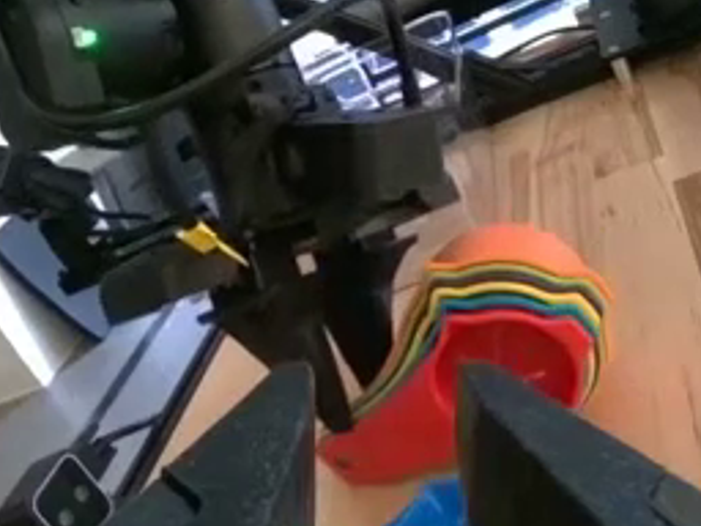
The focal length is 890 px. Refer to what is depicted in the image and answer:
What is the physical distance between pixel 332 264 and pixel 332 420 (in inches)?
2.69

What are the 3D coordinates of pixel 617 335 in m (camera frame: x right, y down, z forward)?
(0.124, 0.034, 0.422)

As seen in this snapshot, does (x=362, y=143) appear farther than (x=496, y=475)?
Yes

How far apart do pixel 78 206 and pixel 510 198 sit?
19.49 inches

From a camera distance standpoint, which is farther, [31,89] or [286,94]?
[286,94]

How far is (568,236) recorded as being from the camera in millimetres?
527

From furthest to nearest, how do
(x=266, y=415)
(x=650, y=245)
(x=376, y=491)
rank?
(x=650, y=245), (x=376, y=491), (x=266, y=415)

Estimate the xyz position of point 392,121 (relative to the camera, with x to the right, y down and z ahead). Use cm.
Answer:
(1.6, -5.4, 34.0)

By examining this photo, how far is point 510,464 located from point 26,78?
0.29 meters

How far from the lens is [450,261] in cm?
35.0

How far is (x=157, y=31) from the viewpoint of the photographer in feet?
1.17

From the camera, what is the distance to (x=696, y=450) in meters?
0.34

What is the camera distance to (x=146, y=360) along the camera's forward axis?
3.08 metres

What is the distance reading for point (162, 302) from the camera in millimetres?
329

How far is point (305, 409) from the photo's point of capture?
92 mm

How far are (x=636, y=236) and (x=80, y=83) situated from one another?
1.008 ft

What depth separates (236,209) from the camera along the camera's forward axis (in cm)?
36.5

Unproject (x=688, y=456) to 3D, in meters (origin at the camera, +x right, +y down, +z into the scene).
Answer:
(0.125, 0.072, 0.337)

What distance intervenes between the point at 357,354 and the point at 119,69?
0.524 feet

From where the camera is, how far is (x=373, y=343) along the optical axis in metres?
0.40

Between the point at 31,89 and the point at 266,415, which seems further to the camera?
the point at 31,89

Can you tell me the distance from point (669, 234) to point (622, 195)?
0.213ft

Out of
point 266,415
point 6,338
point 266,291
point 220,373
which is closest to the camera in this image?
point 266,415
